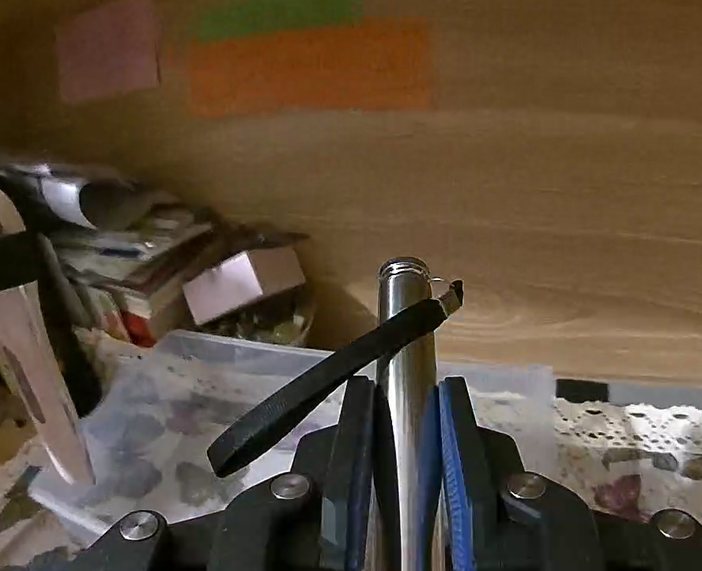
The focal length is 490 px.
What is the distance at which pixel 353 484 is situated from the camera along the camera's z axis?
0.084m

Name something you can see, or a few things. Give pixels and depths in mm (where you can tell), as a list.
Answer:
- silver metal flashlight (405, 399): 112 mm
- clear plastic box (223, 376)

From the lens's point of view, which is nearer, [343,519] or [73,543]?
[343,519]

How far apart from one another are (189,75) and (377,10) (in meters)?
0.170

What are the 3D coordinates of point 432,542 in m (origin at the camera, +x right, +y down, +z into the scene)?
(0.016, 0.054, 0.092)

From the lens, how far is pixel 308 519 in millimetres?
76

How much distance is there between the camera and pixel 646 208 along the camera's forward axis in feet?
0.954

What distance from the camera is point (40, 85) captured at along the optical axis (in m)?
0.428

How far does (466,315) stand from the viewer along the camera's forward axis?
1.261 ft

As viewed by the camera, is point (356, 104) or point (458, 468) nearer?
point (458, 468)

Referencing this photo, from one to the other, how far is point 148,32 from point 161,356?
0.274 metres

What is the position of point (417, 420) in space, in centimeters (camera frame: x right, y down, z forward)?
(1.5, 3.1, 10.9)

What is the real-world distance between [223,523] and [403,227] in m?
0.315

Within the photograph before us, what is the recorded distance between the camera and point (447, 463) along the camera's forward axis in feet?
0.301

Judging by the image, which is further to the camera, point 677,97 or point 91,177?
point 91,177

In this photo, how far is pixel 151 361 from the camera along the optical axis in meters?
0.311

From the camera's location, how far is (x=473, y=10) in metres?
0.272

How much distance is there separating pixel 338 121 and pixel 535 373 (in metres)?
0.222
